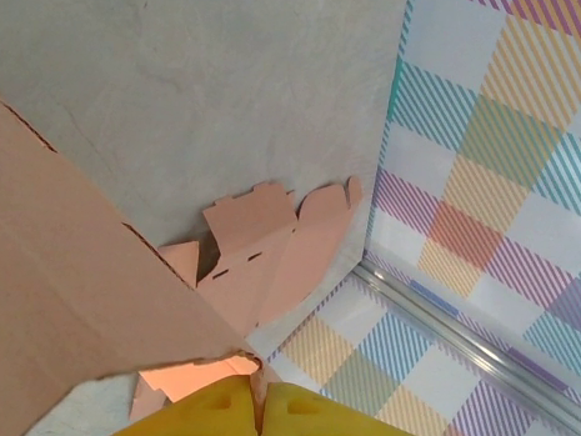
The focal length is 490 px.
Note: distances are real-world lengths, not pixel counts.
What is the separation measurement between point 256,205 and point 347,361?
47.8cm

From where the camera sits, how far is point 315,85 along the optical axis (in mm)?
410

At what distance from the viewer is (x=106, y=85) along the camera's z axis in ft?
0.814

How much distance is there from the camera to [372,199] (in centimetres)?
74.6

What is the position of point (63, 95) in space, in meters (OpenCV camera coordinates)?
(-0.110, -0.060, 0.231)

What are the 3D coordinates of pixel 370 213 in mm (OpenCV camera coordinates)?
(123, -8, 774)

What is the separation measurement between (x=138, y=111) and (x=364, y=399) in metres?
0.639

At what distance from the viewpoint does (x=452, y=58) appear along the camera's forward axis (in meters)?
0.498

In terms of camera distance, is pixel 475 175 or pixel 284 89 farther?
pixel 475 175

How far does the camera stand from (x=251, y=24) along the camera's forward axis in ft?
1.012

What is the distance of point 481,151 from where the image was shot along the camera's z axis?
1.809 ft

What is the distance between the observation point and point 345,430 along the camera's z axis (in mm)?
71

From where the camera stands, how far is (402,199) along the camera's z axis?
2.295ft

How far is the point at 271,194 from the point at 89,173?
19.1 cm

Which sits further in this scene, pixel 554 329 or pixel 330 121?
pixel 554 329

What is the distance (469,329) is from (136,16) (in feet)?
2.373

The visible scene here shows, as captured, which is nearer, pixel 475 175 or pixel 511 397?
pixel 475 175

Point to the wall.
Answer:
(264, 252)
